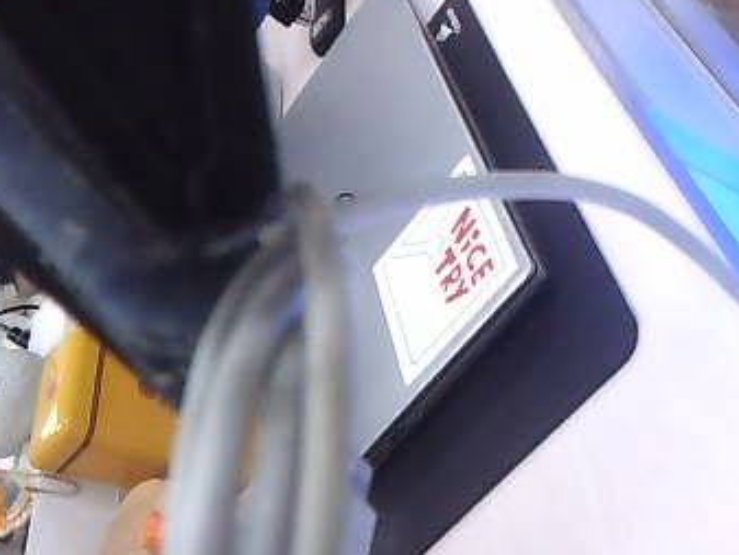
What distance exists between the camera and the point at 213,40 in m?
0.07

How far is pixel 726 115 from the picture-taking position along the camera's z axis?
2.024 feet

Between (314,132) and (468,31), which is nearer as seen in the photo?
(468,31)

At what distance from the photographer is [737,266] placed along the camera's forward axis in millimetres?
388

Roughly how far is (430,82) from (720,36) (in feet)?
1.29

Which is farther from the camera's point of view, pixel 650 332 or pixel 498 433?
pixel 498 433

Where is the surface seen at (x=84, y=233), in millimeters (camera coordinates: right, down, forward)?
(-25, -4, 87)

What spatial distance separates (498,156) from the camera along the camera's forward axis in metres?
0.52

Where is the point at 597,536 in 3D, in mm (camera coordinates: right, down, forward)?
(91, 103, 402)

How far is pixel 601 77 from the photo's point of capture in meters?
0.48

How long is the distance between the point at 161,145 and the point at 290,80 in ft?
2.43

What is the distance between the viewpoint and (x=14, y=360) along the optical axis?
69.4 centimetres

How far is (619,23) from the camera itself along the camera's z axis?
61.3 cm

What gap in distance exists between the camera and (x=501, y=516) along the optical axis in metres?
0.45

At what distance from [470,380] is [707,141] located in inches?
7.62

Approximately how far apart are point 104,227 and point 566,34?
0.47 m

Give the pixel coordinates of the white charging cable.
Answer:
[283,485]

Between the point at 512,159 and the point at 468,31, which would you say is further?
the point at 468,31
